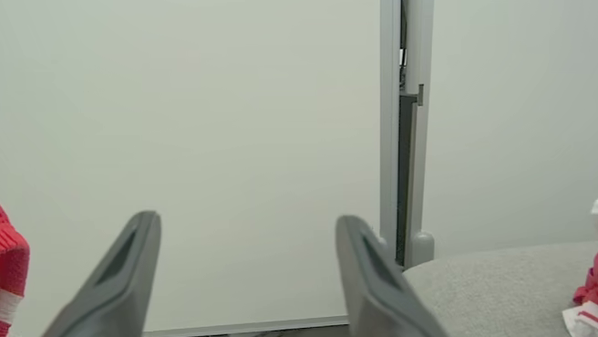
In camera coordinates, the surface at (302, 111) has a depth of 0.733m.
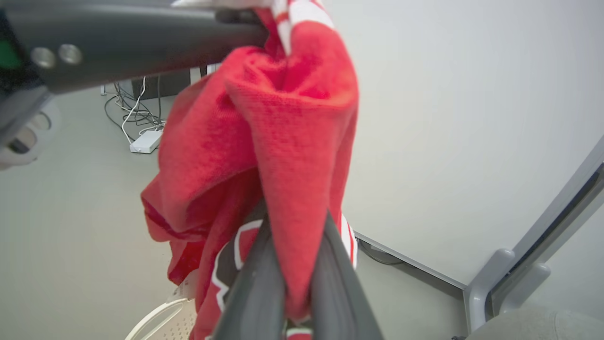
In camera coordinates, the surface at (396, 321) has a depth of 0.600m.
